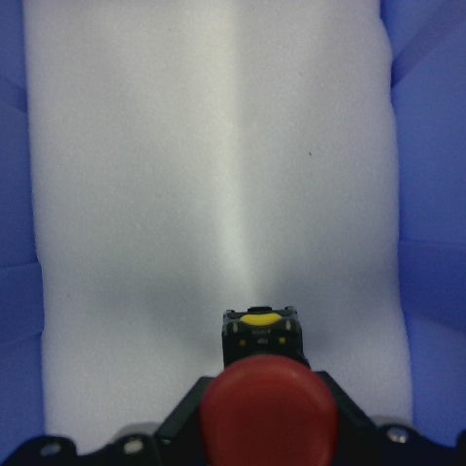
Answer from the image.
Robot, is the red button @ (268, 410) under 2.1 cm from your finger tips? no
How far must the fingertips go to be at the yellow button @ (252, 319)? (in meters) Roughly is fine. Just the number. 0.03
